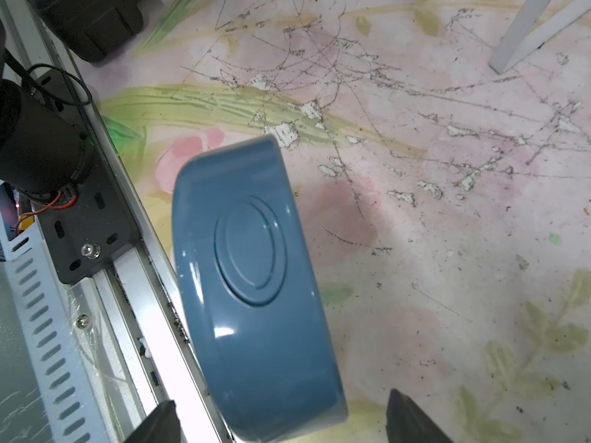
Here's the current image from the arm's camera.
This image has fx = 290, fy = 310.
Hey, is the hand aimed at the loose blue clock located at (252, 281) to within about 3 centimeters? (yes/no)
No.
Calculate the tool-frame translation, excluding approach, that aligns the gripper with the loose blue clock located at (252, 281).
The sideways and vertical offset from the gripper's axis to the loose blue clock located at (252, 281) is 0.9 centimeters to the left and 4.4 centimeters up.
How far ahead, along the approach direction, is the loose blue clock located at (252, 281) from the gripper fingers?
The loose blue clock located at (252, 281) is 0.6 centimeters ahead.
